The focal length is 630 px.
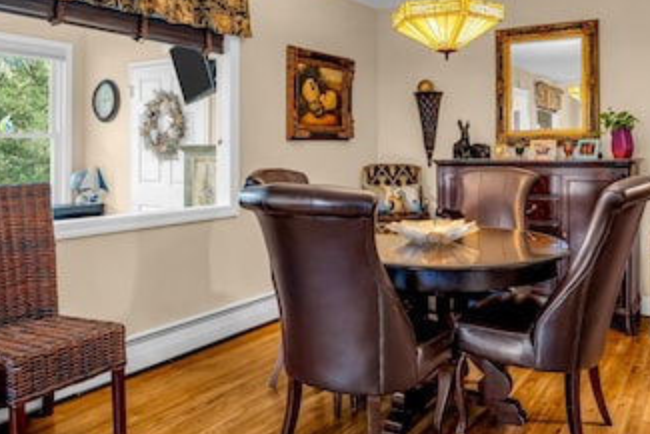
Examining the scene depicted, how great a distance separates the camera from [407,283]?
7.93 feet

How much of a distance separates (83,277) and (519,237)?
2.17m

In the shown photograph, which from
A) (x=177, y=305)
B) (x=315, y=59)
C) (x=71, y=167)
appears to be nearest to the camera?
(x=177, y=305)

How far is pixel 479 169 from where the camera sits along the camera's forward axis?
437 centimetres

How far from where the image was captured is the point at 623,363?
3591 millimetres

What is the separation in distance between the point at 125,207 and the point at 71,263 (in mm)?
2485

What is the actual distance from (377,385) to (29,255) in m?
1.60

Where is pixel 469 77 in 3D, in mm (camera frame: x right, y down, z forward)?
(1199, -1168, 5124)

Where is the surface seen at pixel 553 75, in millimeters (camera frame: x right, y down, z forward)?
(1772, -1106, 4768)

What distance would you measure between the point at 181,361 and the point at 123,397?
1028mm

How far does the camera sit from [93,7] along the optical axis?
123 inches

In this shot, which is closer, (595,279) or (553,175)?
(595,279)

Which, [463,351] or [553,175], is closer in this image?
[463,351]

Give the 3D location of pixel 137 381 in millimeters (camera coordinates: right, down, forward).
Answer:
(-971, 835, 3434)

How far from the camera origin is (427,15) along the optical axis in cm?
294

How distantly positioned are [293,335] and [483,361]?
2.79ft

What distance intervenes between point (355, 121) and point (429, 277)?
122 inches

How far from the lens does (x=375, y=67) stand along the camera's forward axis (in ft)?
18.2

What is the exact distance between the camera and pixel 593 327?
2415mm

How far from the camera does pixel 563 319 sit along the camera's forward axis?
234 centimetres

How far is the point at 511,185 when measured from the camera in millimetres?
3821

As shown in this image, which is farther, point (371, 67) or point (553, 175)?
point (371, 67)

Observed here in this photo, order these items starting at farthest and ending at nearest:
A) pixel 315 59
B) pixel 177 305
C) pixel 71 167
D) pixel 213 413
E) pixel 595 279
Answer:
pixel 71 167 → pixel 315 59 → pixel 177 305 → pixel 213 413 → pixel 595 279
